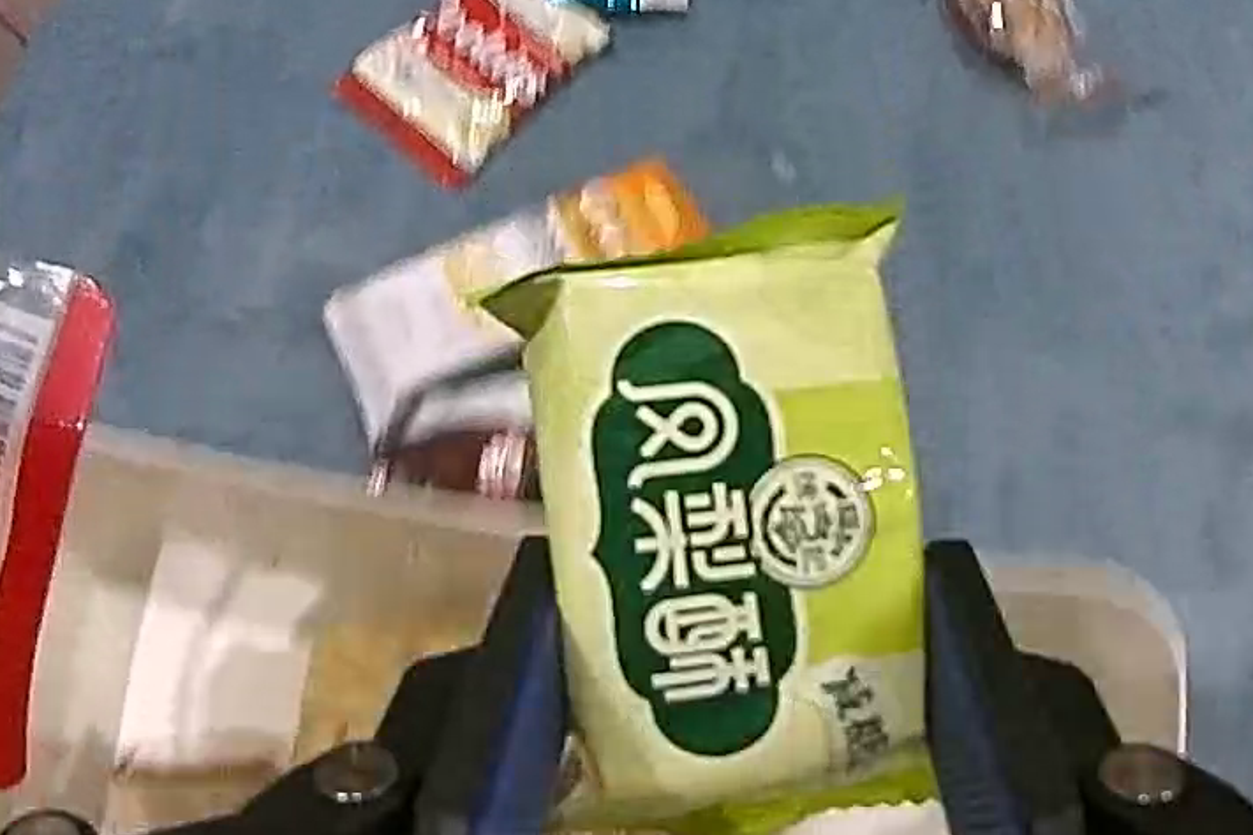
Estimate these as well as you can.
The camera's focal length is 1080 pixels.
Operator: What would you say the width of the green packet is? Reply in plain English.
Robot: Approximately 1.5 inches.
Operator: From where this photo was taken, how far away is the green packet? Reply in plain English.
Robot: That's 4.3 inches.
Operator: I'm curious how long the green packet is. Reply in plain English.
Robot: Somewhere around 2.3 inches.
